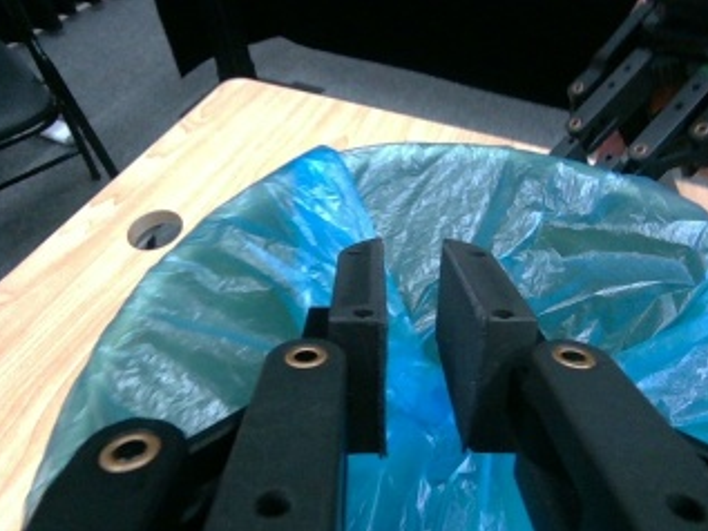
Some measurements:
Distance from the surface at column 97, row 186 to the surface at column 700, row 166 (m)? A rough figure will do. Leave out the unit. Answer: 1.48
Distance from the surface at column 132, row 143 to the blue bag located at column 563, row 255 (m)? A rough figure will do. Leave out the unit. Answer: 1.61
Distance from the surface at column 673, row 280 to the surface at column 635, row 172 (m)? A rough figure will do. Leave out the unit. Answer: 0.07
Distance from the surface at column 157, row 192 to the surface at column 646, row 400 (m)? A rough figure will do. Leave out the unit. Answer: 0.49
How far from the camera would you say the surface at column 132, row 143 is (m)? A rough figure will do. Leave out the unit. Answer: 1.52
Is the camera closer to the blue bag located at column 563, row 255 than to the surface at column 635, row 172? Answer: yes
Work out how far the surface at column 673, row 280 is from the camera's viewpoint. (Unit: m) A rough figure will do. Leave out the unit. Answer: 0.15
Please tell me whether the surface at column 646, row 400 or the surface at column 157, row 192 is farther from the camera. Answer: surface at column 157, row 192
